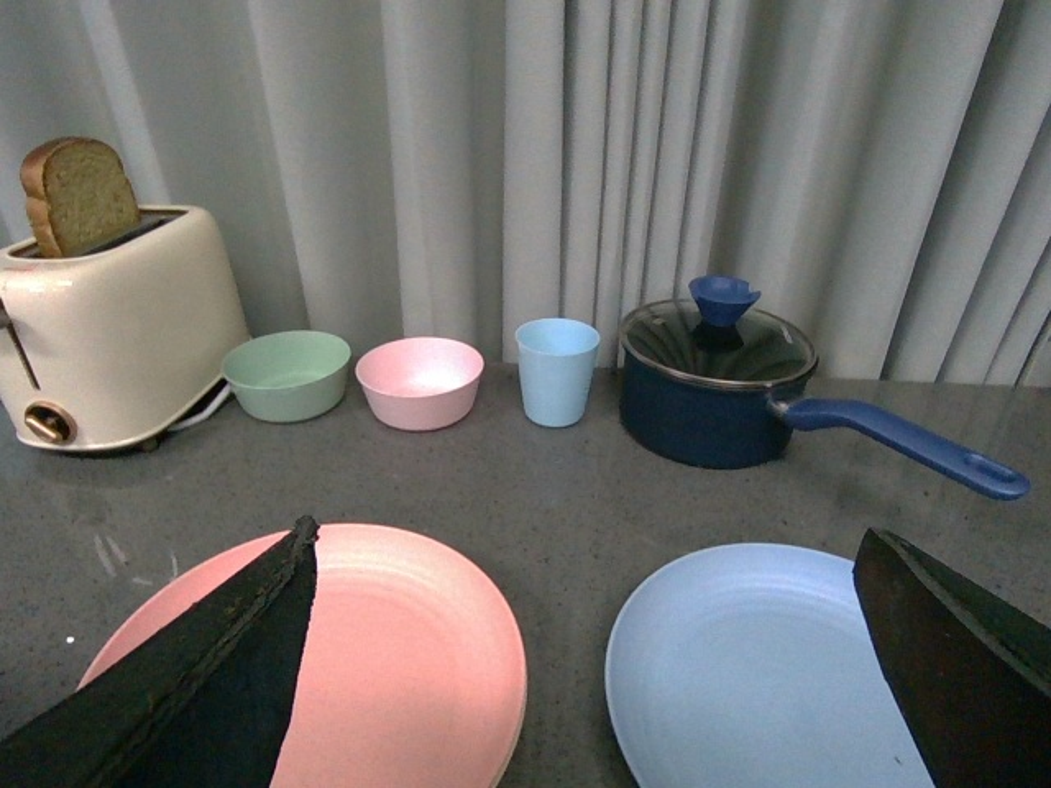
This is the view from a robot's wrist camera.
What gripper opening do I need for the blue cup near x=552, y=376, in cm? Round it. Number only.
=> 6
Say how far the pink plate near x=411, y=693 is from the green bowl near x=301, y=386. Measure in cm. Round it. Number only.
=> 31
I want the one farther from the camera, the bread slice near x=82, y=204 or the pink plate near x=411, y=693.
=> bread slice
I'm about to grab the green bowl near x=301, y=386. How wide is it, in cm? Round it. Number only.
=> 11
